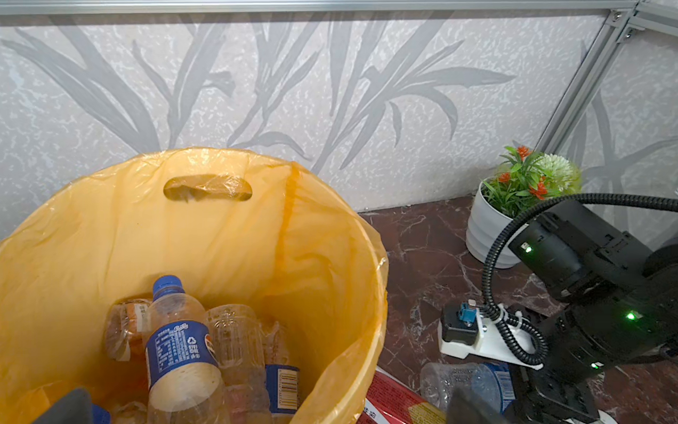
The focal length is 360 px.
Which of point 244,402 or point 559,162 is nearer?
point 244,402

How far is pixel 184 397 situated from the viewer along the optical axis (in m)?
0.253

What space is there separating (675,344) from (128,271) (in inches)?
18.43

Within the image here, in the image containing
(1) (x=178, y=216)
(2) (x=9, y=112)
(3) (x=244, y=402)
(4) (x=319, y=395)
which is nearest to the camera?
(4) (x=319, y=395)

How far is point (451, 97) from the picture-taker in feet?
2.393

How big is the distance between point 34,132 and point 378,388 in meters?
0.571

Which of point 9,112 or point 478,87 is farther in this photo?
point 478,87

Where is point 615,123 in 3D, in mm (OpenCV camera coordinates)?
(505, -157, 792)

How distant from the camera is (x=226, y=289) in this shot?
1.366 ft

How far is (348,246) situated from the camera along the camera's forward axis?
11.39 inches

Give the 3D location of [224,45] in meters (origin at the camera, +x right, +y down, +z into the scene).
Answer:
(-0.170, -0.227, 0.497)

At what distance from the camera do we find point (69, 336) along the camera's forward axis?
274 mm

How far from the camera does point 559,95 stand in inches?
33.05

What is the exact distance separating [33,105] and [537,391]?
0.678 metres

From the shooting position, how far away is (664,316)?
1.040 feet

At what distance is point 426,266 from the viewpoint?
0.697m

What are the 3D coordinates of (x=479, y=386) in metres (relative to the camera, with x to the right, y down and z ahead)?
(0.161, 0.197, 0.477)

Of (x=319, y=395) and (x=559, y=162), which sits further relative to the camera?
(x=559, y=162)

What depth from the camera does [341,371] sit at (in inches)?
7.79

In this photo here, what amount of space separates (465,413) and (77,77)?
56.2 centimetres

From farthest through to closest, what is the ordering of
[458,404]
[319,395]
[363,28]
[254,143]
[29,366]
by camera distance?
1. [254,143]
2. [363,28]
3. [29,366]
4. [319,395]
5. [458,404]

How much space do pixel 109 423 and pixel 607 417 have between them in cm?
55.7

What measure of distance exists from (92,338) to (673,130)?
0.916m
